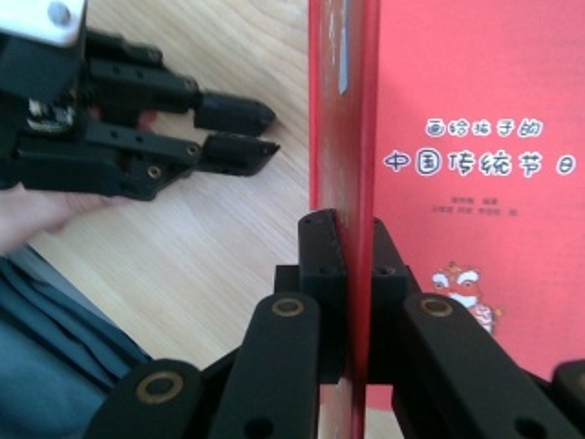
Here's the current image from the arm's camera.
(1) What's the camera's distance to point 41,85? In cm, please. Number only.
Solution: 14.0
(2) How far are point 41,85 and point 562,388 from each other? In cm, please. Number only.
Solution: 16.7
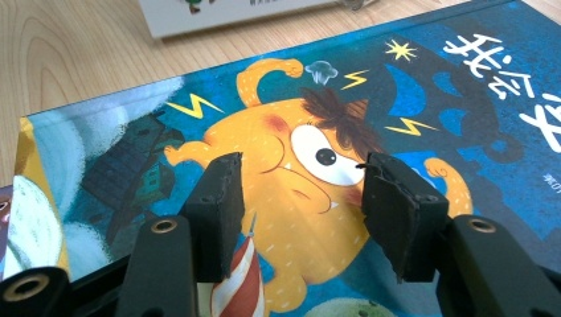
(3) What's the camera's distance to point 213,119? In cm, please. Number only.
Solution: 13.2
(4) How far are point 422,136 and point 488,31 from each other? In cm, please. Number only.
Solution: 9.5
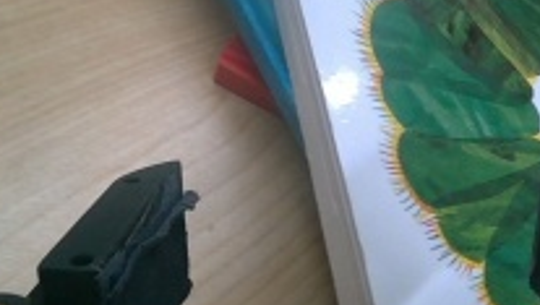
(5) What's the camera's distance to point 168,173? In cm, please. Number only.
Solution: 9.3
(6) How far are point 168,173 and point 525,97 from each other? In cm, please. Number only.
Solution: 9.9
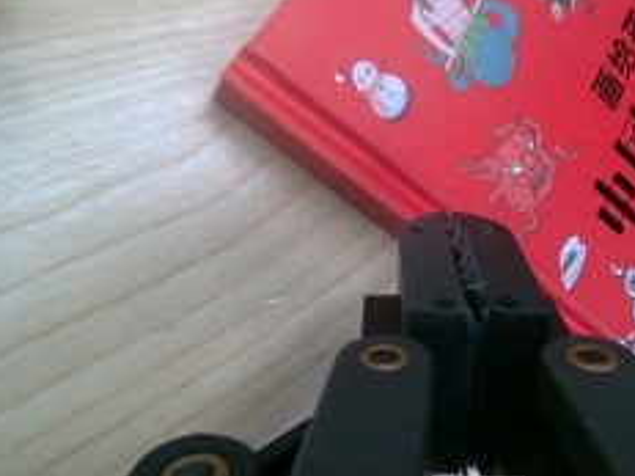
(7) What's the camera's distance to point 281,356? In cm, please. Number only.
Solution: 11.9
(8) How far are point 92,127 and point 619,6 from each other? In cm, please. Number only.
Solution: 13.3
